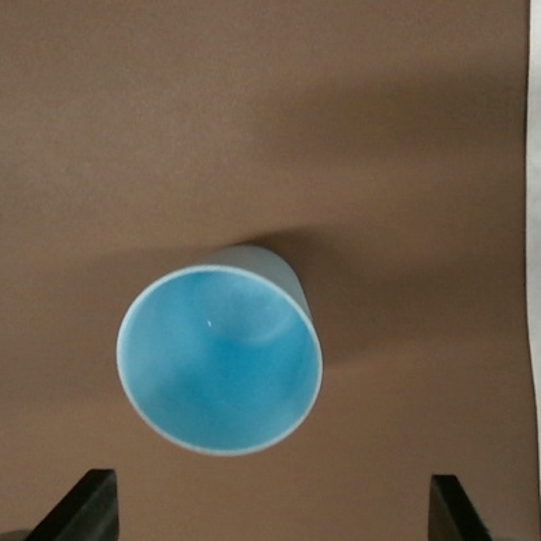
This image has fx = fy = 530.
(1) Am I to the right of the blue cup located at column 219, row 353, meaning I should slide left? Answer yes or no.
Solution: yes
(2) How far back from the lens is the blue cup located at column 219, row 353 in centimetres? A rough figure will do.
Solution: 27 cm
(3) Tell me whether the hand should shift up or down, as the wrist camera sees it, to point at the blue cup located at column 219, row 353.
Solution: up
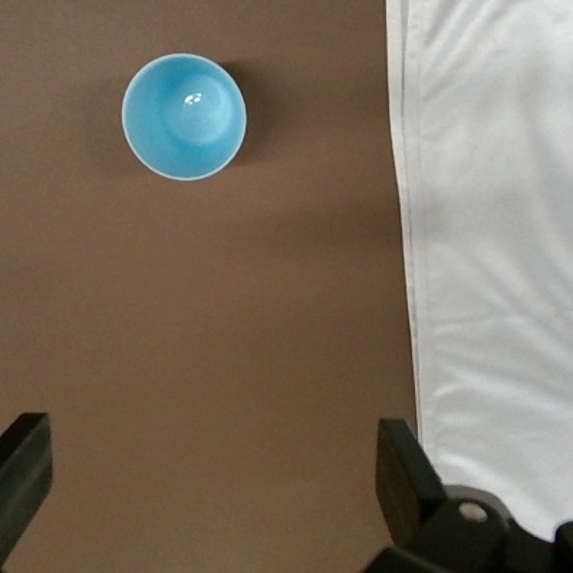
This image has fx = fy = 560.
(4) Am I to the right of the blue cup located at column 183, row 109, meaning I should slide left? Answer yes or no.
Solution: yes
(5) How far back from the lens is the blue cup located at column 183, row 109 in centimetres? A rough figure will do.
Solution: 42 cm
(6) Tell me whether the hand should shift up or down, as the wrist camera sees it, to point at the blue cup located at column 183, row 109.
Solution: up
